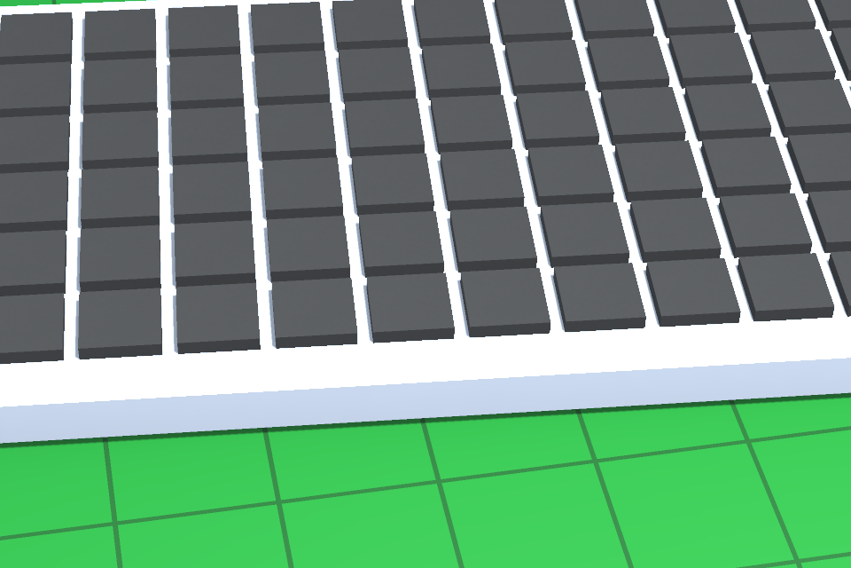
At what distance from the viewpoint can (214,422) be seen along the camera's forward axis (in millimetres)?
421

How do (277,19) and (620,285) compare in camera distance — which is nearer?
(620,285)

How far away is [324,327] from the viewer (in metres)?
0.42

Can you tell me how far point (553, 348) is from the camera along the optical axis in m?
0.42

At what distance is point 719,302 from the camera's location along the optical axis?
430 mm

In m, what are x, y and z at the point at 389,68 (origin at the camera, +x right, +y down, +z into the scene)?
(-0.008, -0.048, 0.484)

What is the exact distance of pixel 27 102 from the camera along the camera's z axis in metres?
0.47

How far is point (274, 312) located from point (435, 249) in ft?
0.12

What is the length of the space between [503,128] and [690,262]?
5.6 cm

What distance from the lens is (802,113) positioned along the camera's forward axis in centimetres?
47.6

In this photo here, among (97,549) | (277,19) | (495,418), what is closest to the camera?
(97,549)

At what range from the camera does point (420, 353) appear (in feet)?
1.39

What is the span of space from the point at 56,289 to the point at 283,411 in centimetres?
5.3

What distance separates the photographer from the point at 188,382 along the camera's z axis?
0.41m

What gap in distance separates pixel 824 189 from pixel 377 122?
0.10m

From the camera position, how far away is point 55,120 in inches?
18.43

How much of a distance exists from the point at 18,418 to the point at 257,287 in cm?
5.5

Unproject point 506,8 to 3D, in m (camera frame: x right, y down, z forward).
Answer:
(0.019, -0.064, 0.502)

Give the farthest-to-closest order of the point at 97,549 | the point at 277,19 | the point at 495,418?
1. the point at 277,19
2. the point at 495,418
3. the point at 97,549

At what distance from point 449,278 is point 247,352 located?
45mm

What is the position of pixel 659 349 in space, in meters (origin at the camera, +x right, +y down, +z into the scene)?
(0.046, 0.013, 0.424)

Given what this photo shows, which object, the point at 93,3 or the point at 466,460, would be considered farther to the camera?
the point at 93,3
